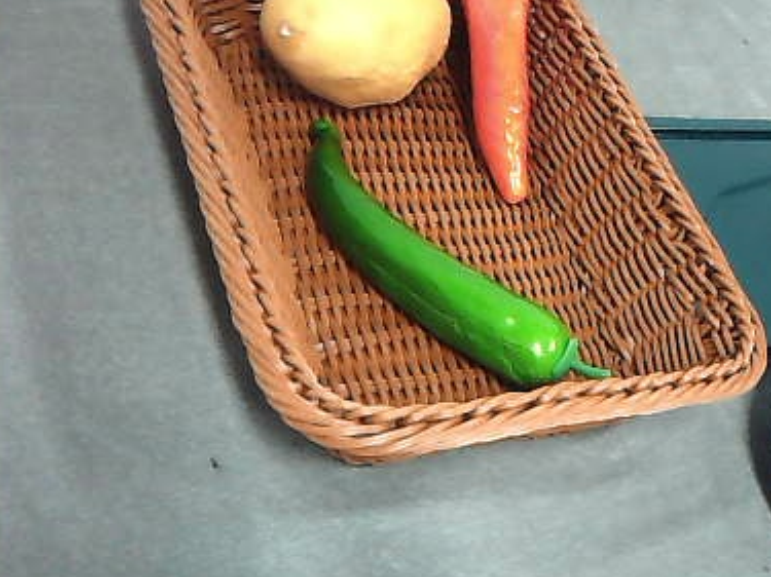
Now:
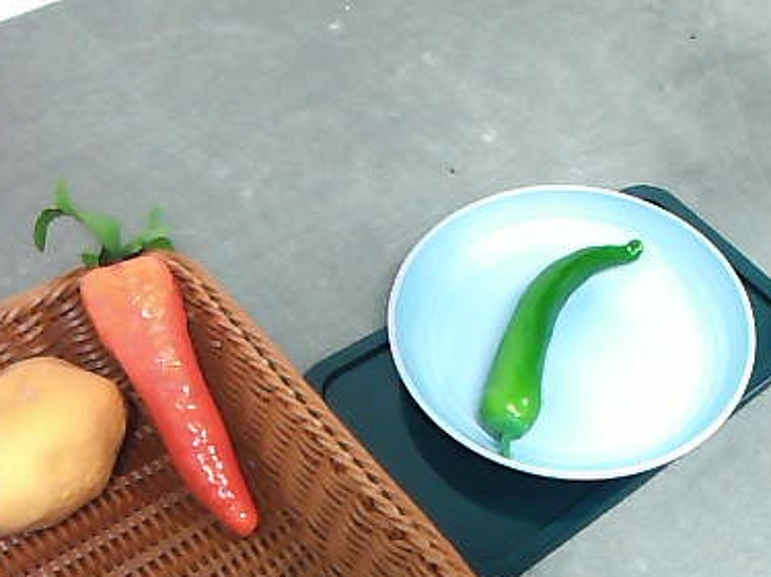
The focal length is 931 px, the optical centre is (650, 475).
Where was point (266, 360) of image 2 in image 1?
[598, 54]
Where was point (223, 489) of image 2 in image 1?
[511, 150]
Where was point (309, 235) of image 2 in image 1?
[609, 25]
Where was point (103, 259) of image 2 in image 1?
out of view
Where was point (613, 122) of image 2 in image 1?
out of view
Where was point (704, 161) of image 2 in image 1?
out of view
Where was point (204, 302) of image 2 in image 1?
out of view
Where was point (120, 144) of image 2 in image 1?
out of view
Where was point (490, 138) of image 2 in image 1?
out of view
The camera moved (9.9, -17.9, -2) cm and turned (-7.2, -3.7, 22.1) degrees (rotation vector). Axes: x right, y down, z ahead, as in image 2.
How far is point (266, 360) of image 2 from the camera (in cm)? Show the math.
In image 1: (598, 54)
Lens distortion: small
Corrected for the turn = (598, 54) rotated by (7.2, 3.7, -22.1) degrees = (469, -46)
Shift in y = -46 - 360 = -406 px
Pixels from centre = -46 - 475 = -521 px
Depth = (focal length · move down - pixels from centre · move ahead) / shift = (931 · (-17.9) - (-521) · (-2)) / (-406) = (-16664.9 - 1042) / (-406) = -17706.9 / (-406) = 43.6 cm
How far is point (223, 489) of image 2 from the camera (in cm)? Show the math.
In image 1: (511, 150)
Lens distortion: small
Corrected for the turn = (511, 150) rotated by (7.2, 3.7, -22.1) degrees = (427, 89)
Shift in y = 89 - 489 = -400 px
Pixels from centre = 89 - 475 = -386 px
Depth = (focal length · move down - pixels from centre · move ahead) / shift = (931 · (-17.9) - (-386) · (-2)) / (-400) = (-16664.9 - 772) / (-400) = -17436.9 / (-400) = 43.6 cm
